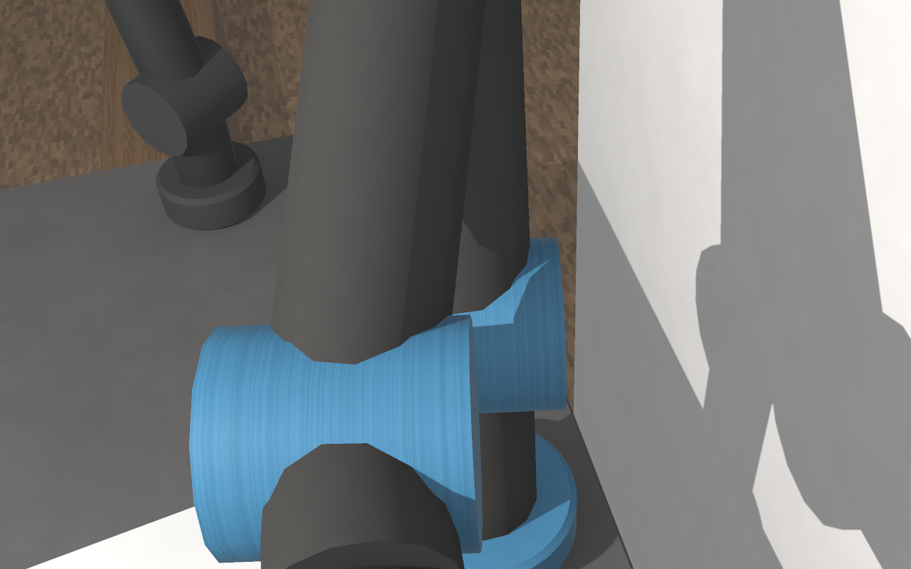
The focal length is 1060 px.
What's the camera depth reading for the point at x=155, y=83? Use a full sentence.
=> The picture puts the point at x=155, y=83 at a depth of 812 mm.
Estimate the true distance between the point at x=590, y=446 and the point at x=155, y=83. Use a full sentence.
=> The direct distance between the point at x=590, y=446 and the point at x=155, y=83 works out to 753 mm.
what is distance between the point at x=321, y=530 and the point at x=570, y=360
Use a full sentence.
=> From the point at x=321, y=530 to the point at x=570, y=360 it is 1355 mm.
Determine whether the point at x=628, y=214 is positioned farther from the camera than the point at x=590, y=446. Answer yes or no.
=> no
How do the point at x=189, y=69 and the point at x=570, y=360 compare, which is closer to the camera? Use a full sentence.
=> Between the point at x=189, y=69 and the point at x=570, y=360, the one more in the foreground is the point at x=189, y=69.
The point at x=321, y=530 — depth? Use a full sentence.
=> The camera sees the point at x=321, y=530 at a depth of 339 mm.
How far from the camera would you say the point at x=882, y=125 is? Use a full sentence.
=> The distance from the camera to the point at x=882, y=125 is 509 mm.
